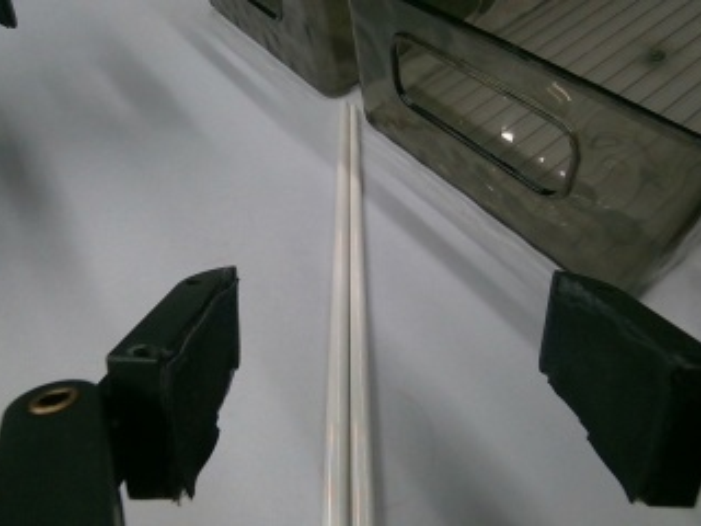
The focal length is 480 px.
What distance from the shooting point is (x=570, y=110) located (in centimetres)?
13.2

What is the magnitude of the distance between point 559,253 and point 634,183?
4.9cm

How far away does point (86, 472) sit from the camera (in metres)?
0.050

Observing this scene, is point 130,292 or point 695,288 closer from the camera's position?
point 695,288

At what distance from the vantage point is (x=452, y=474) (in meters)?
0.147

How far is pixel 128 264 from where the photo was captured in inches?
8.48

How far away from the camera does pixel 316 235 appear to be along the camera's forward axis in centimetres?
20.8

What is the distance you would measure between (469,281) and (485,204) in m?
0.035

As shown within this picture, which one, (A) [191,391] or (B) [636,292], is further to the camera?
(B) [636,292]

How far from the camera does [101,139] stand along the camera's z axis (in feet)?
0.884

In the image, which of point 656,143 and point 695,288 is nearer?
point 656,143

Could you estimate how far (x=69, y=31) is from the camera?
0.345 meters

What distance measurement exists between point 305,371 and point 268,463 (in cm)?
3.3

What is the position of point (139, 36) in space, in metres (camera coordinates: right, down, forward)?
(-0.147, -0.157, 0.326)

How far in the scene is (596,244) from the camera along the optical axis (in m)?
0.156

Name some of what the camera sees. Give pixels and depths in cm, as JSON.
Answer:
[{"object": "chopsticks", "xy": [349, 327], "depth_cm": 18.1}]

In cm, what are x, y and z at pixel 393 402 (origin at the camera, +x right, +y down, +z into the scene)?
(1.5, 4.7, 16.3)

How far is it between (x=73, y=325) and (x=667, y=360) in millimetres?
211
